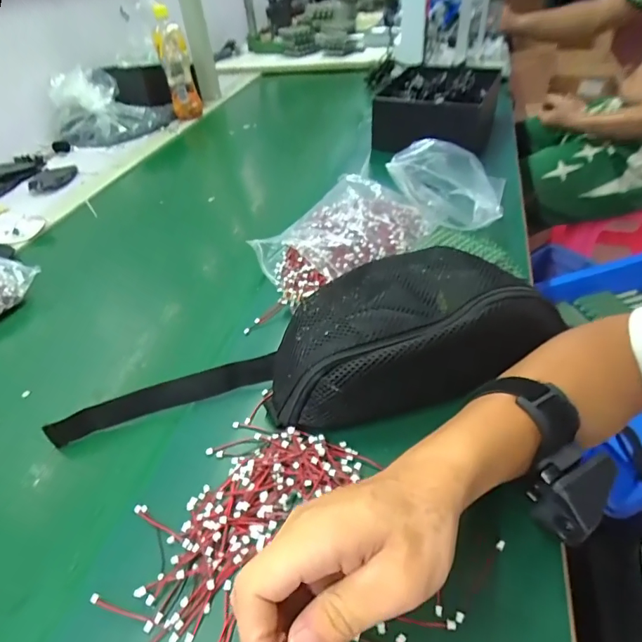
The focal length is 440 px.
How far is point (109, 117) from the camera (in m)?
0.941
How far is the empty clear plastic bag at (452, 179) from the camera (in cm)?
53.6
